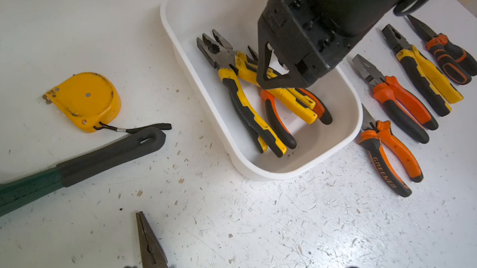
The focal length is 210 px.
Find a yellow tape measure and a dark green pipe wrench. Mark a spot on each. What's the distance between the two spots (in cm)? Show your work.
Yellow tape measure: pixel (85, 102), depth ~ 22.8 cm
Dark green pipe wrench: pixel (39, 183), depth ~ 20.4 cm
Difference across the image ~ 8.4 cm
Depth difference = 22.8 - 20.4 = 2.4 cm
Distance = sqrt(difference across the image**2 + depth difference**2) = sqrt(8.4**2 + 2.4**2) = 8.7 cm
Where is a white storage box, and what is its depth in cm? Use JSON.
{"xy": [189, 14], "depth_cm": 28.7}
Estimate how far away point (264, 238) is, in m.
0.239
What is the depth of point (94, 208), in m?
0.217
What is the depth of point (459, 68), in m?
0.371
